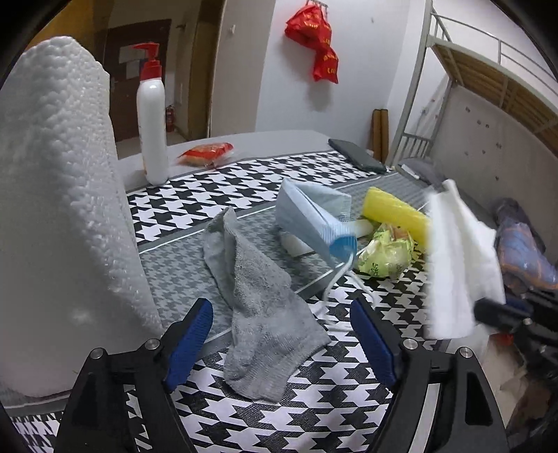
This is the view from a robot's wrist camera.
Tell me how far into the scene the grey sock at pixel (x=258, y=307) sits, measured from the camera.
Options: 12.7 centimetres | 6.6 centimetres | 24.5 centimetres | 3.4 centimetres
12.7 centimetres
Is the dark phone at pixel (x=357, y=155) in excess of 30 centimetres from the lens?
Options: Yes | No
Yes
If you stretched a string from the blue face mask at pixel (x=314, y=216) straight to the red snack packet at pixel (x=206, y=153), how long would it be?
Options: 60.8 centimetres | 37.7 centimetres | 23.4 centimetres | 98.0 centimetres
23.4 centimetres
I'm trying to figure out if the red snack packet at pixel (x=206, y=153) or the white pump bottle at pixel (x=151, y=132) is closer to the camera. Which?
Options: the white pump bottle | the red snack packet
the white pump bottle
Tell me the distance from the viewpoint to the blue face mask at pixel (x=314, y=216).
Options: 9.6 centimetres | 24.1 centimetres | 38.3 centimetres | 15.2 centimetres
15.2 centimetres
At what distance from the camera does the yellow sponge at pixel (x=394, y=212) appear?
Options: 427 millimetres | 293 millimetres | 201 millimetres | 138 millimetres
201 millimetres
